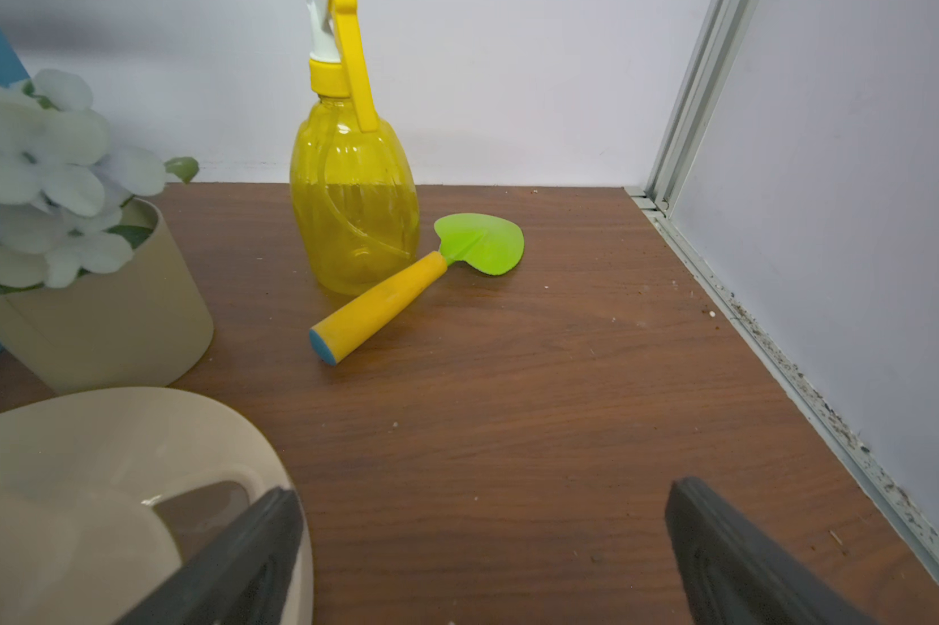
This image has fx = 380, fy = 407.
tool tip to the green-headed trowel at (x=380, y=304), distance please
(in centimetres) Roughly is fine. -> Approx. 17 centimetres.
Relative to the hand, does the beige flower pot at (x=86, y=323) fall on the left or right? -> Left.
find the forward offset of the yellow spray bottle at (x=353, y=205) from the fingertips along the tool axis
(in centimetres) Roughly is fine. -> Approx. 17 centimetres.
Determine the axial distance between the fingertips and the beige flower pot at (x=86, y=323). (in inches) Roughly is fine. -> Approx. 4 inches.
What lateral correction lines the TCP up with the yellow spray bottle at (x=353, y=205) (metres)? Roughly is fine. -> 0.07 metres to the left.
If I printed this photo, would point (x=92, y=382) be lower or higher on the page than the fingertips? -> Higher.
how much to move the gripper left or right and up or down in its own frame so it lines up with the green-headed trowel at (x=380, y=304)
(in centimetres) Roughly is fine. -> 6 centimetres to the left, 3 centimetres down.
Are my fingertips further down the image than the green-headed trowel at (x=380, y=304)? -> Yes.
